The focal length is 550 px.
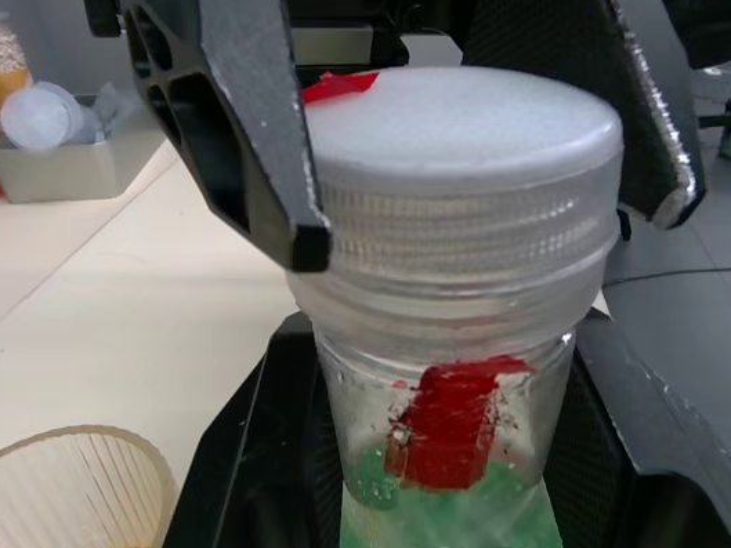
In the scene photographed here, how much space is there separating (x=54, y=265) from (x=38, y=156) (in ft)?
0.403

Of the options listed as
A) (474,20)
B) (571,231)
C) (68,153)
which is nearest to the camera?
(571,231)

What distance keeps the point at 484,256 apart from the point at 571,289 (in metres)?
0.010

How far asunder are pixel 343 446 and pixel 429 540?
0.018 m

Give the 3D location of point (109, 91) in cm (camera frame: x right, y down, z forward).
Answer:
(-28.4, -20.3, 60.0)

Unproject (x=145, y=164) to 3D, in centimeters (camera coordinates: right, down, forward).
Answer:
(-22.7, -11.3, 56.2)

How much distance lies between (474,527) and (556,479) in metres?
0.012

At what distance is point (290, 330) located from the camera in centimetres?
7.1

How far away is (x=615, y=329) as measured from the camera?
69 millimetres

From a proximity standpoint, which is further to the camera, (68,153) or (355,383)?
(68,153)

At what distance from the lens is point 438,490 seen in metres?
0.066

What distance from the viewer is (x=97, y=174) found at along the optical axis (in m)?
0.486

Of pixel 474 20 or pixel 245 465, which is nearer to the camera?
pixel 245 465

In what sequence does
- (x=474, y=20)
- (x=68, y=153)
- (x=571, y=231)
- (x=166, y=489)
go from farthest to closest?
(x=68, y=153)
(x=166, y=489)
(x=474, y=20)
(x=571, y=231)

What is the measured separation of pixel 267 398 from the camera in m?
0.062

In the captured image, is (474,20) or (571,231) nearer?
(571,231)

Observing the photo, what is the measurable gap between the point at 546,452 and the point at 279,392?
3.4 centimetres

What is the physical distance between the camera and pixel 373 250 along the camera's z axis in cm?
5.1

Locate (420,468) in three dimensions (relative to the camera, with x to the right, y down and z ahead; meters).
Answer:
(0.006, 0.023, 0.064)

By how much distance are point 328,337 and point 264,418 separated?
0.012 m

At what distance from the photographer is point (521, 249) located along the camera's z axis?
0.050 m

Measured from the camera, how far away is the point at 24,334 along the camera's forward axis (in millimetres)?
343

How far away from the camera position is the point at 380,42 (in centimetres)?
11.1
